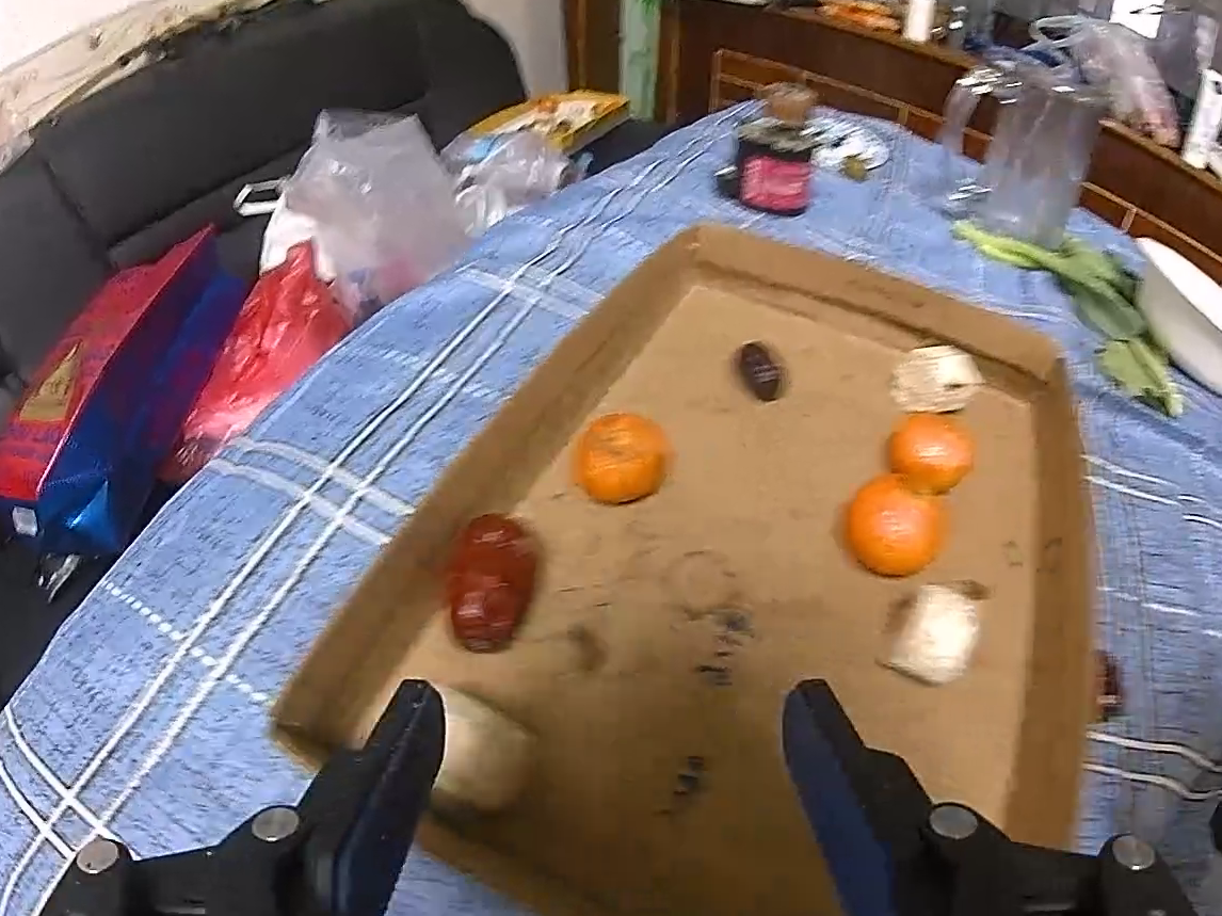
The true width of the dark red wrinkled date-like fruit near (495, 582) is 1.0 inches.
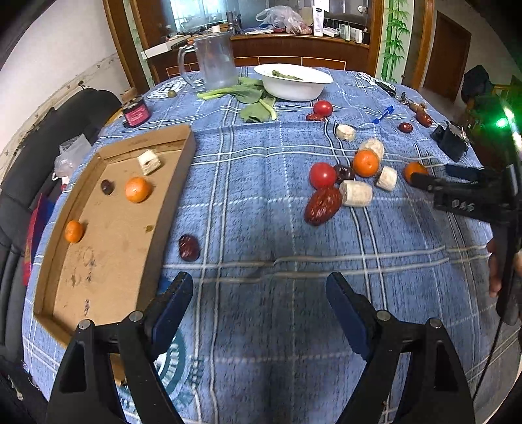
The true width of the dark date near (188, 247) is 0.8 inches.
